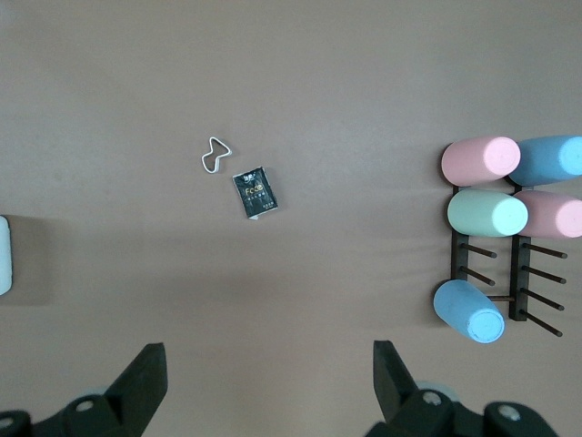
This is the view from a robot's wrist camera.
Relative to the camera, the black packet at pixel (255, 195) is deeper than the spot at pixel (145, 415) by 0.449 m.
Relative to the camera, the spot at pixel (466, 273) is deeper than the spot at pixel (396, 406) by 0.487 m.
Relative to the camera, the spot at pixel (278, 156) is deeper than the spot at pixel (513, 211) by 0.120 m.
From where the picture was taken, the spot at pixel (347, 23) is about 0.579 m away.
